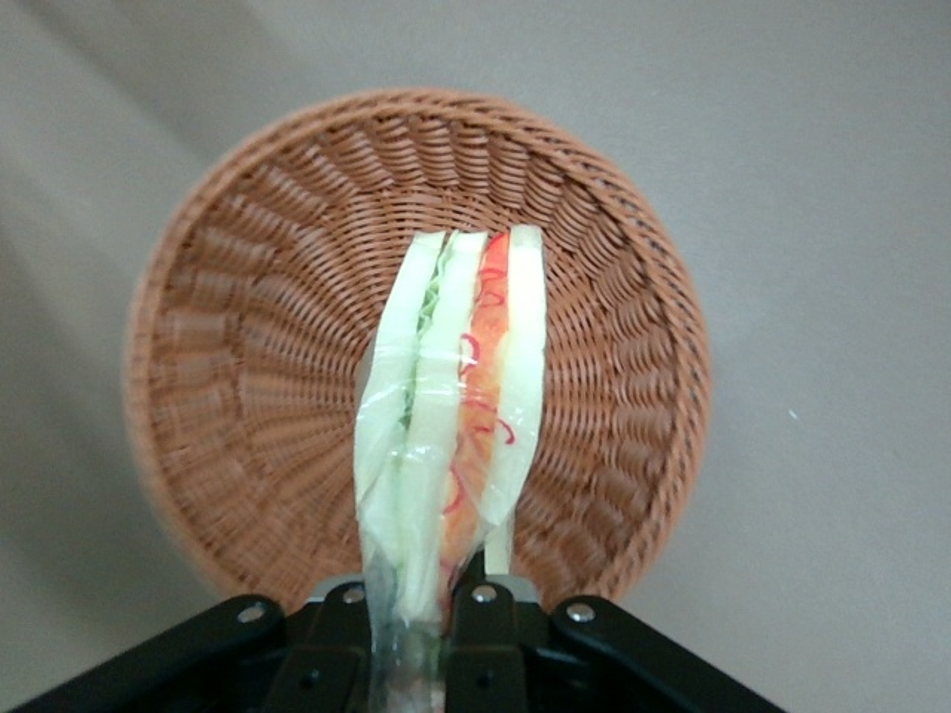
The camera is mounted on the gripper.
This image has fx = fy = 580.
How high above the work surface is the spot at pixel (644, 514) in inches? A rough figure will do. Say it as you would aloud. two inches
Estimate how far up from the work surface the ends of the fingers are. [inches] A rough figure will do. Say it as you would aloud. seven inches
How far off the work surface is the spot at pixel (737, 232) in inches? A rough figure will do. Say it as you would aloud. zero inches
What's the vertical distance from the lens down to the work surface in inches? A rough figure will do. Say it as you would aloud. thirteen inches
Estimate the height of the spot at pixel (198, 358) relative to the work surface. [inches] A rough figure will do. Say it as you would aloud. one inch
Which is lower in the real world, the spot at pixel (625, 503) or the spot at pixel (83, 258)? the spot at pixel (83, 258)
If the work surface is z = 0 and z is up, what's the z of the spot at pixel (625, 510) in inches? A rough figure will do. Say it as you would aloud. two inches
